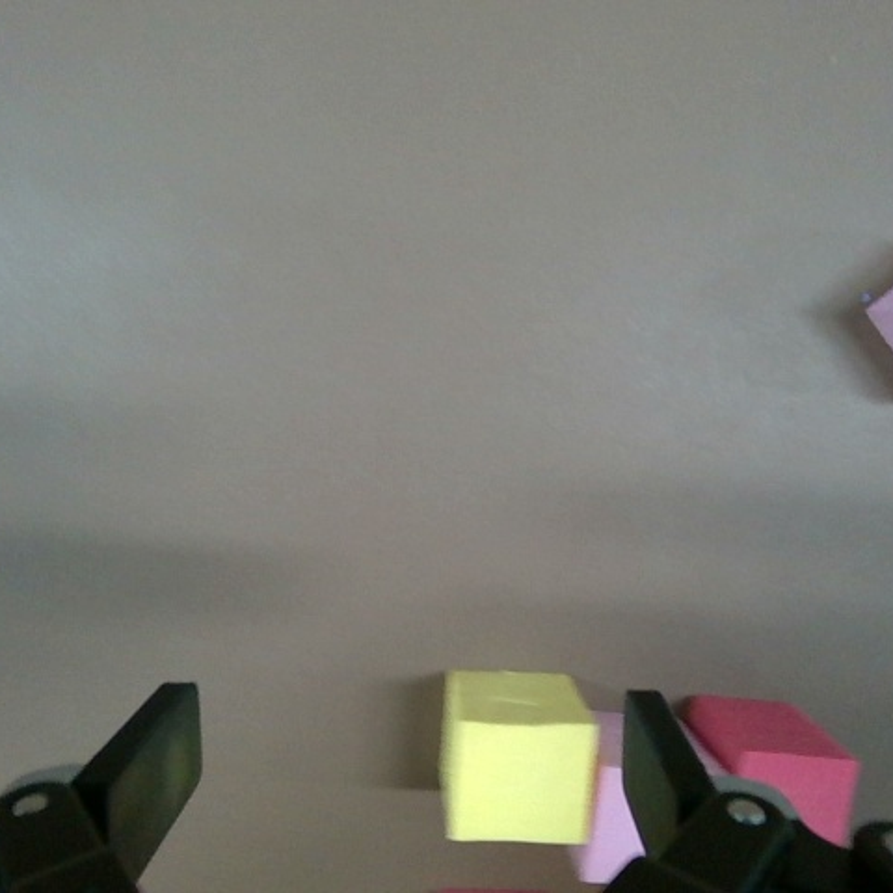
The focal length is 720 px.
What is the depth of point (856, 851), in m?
0.098
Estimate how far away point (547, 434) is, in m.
0.376
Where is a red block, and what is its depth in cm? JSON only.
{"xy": [774, 759], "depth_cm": 34.0}
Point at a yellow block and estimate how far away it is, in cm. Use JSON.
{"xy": [512, 752], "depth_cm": 32.7}
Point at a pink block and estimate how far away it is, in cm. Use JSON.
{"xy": [609, 838], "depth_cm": 33.8}
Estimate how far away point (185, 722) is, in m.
0.143
